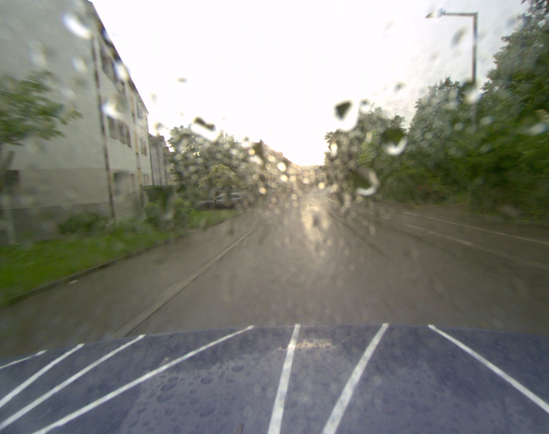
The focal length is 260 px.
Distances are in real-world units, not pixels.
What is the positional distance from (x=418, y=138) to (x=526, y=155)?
15307mm

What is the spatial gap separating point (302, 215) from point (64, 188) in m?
11.8

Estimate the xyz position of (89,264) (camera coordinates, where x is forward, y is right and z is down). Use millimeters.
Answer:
(6059, -3878, 973)

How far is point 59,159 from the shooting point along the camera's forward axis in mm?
9930

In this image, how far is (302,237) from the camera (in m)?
9.16

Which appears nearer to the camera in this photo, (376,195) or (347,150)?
(376,195)

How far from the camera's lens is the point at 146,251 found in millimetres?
7403

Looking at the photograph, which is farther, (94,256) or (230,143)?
(230,143)

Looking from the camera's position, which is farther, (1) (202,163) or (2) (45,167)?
(1) (202,163)

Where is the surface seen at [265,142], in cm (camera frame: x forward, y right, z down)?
(6926, -213, -2012)

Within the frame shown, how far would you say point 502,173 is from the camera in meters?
8.11

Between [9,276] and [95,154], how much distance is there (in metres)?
6.39

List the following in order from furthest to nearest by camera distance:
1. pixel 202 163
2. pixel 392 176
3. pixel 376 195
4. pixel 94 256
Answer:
pixel 202 163 > pixel 376 195 > pixel 392 176 > pixel 94 256

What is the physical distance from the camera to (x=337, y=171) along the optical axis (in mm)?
44775

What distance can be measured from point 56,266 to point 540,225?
40.1 feet

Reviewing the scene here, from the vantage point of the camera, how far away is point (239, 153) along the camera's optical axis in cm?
5671

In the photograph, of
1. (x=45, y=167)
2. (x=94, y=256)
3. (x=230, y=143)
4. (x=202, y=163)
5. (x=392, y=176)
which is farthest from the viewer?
(x=230, y=143)

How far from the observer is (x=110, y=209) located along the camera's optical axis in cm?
1083

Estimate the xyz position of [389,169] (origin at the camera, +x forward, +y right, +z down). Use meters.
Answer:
(20.91, 9.83, -4.01)

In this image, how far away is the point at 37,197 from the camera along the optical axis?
32.6ft

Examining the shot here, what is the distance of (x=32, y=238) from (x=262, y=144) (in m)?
62.2

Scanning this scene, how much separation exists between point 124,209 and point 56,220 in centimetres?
359

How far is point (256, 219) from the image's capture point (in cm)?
1630
